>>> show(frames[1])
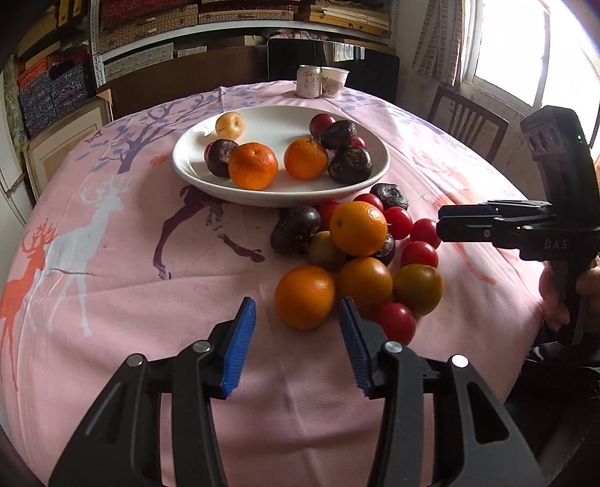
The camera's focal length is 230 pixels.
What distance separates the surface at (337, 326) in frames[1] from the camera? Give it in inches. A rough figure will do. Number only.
6
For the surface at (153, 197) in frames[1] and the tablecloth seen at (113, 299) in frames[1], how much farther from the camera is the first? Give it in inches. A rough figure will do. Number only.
3
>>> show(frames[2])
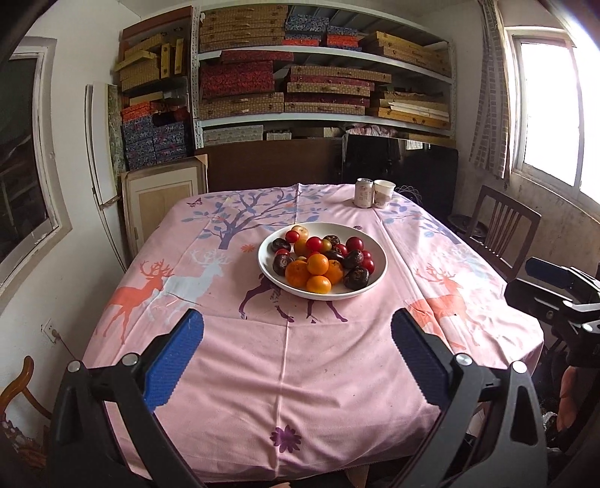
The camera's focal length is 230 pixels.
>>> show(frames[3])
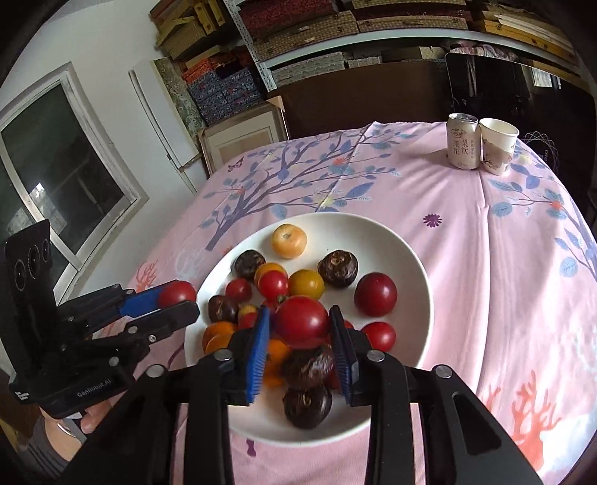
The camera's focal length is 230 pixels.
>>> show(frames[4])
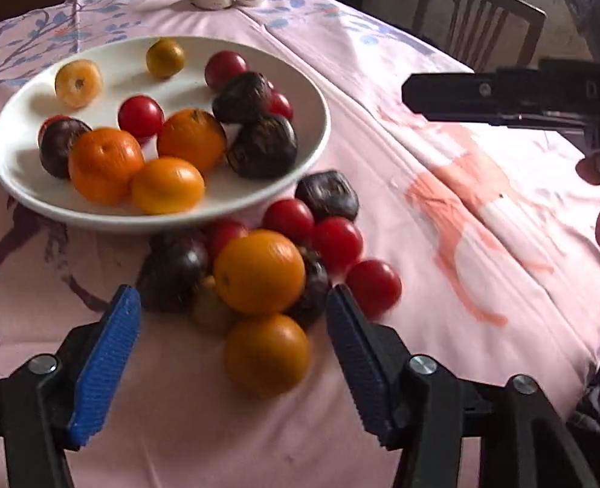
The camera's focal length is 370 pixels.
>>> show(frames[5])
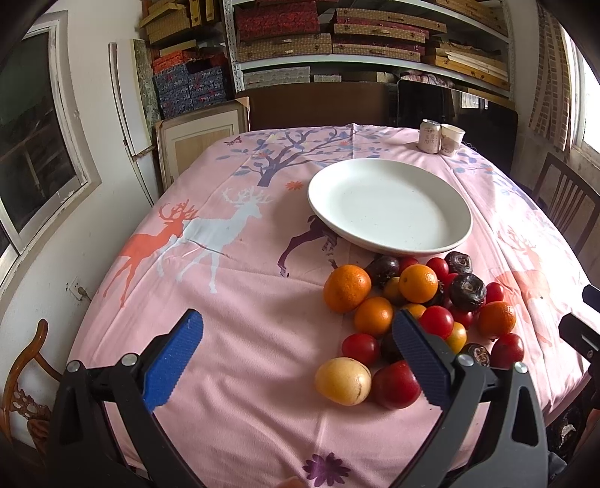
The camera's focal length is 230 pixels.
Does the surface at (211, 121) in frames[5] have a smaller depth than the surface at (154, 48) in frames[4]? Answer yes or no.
no
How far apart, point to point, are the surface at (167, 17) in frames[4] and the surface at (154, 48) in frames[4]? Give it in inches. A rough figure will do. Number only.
9
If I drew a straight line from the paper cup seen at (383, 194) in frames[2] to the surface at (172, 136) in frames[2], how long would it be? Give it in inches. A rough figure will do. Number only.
55
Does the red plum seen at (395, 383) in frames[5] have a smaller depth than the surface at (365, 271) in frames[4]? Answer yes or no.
yes
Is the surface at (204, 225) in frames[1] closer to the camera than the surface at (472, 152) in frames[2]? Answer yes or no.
yes
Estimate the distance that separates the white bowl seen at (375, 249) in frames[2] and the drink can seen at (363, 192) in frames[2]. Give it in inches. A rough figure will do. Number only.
12
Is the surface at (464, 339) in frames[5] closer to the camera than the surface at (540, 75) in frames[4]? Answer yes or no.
no
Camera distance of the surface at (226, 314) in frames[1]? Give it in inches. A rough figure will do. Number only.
6
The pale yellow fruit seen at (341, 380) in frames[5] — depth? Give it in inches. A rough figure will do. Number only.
6
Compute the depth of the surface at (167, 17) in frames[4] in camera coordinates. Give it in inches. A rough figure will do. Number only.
18
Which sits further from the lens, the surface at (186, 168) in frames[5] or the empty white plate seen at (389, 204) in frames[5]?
surface at (186, 168) in frames[5]
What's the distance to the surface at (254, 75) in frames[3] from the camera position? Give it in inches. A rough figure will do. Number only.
40
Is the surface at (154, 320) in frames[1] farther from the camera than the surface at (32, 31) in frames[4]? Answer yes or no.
no
